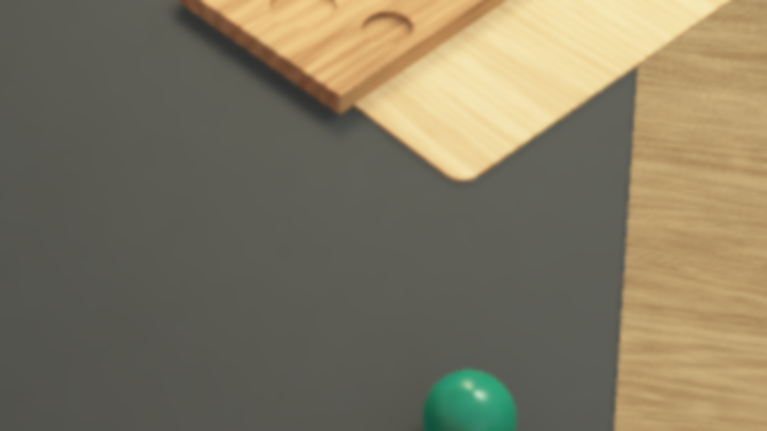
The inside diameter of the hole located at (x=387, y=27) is 1.1 in.
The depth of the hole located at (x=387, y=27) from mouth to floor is 0.2 in.
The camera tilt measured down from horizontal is 48°.
